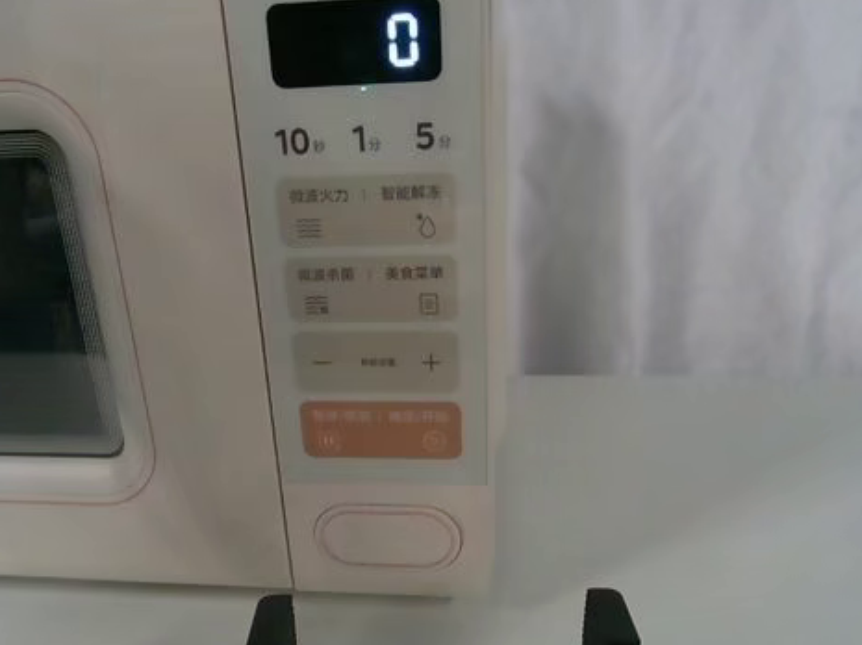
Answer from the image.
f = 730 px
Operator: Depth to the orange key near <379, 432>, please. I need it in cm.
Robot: 26.7 centimeters
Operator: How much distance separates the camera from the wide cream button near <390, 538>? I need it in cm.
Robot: 28.5 centimeters
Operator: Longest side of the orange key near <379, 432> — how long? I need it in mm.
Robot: 59 millimeters
